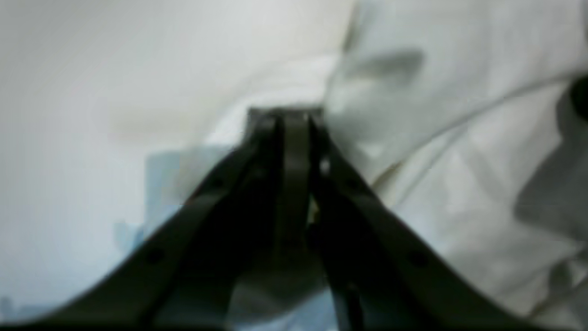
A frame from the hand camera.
Operator: Find the real distance, not the image one, between the surface at column 211, row 123 and the surface at column 532, row 31. Answer in cm.
Robot: 13.6
Operator: Find the real distance, not the image one, between the surface at column 91, row 249 and the surface at column 587, row 44. Answer in cm.
Robot: 22.1
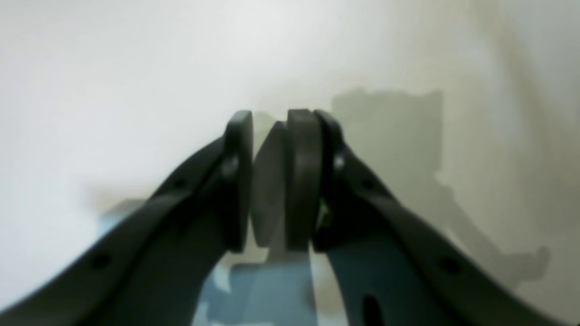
Operator: Find the real distance, not the image one, between the surface at column 485, row 247 and the surface at column 353, row 21. Answer in cm.
Robot: 12.3
Operator: Find the real distance, not the image one, between the surface at column 16, row 256 and the surface at column 151, row 179. Answer in cm.
Robot: 5.3
